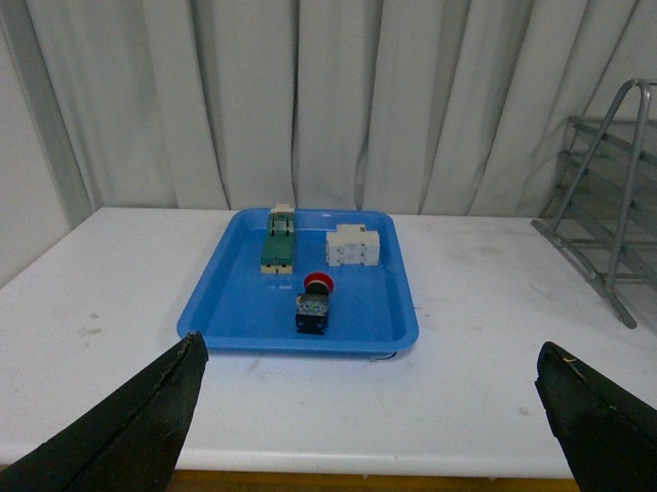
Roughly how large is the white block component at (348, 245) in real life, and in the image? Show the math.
Actual size ~ 7.5 cm
Edges: (326, 245), (379, 245)
Size in pixels = 379 - 326 = 53 px
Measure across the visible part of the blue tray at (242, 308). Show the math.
Actual size ~ 25.6 cm
Edges: (201, 277), (407, 285)
Size in pixels = sqrt((407 - 201)**2 + (285 - 277)**2) = 206 px
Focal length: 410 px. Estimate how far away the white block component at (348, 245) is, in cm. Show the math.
Depth = focal length * actual size / size in pixels = 410 * 7.5 / 53 = 58.0 cm
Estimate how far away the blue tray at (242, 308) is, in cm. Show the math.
Depth = focal length * actual size / size in pixels = 410 * 25.6 / 206 = 51.0 cm
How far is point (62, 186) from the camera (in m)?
0.666
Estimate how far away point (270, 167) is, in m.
0.690
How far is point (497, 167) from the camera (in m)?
0.678
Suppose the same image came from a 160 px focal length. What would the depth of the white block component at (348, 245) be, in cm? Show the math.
Depth = focal length * actual size / size in pixels = 160 * 7.5 / 53 = 22.6 cm
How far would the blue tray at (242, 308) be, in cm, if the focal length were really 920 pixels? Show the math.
Depth = focal length * actual size / size in pixels = 920 * 25.6 / 206 = 114.3 cm
